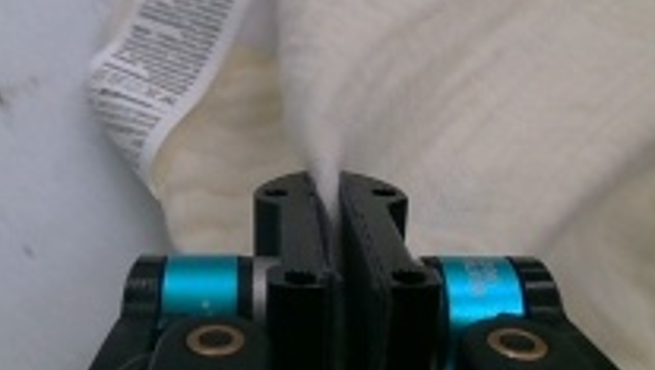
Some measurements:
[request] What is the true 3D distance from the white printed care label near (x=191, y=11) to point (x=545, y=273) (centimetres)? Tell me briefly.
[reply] The distance is about 13.2cm.
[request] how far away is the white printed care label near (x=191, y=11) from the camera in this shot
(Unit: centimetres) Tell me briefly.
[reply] 18.5cm, roughly.
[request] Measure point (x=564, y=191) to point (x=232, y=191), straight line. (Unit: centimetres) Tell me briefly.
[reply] approx 7.8cm
